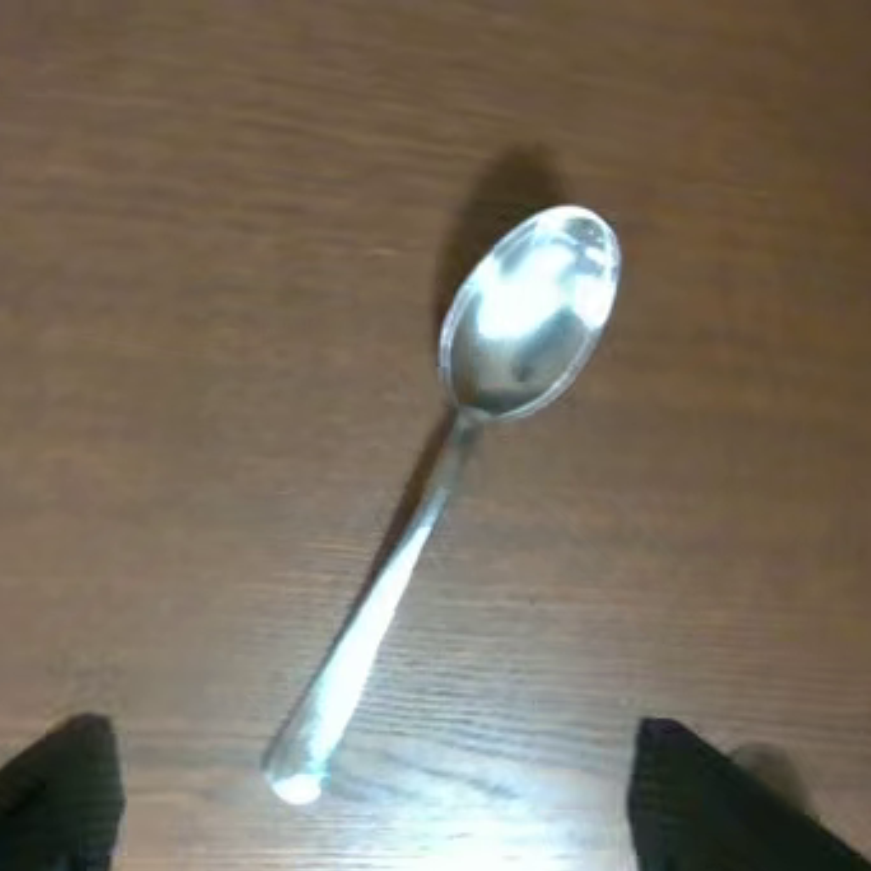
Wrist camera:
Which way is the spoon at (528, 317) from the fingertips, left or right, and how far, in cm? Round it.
5 centimetres to the right

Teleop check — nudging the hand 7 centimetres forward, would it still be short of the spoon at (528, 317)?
yep

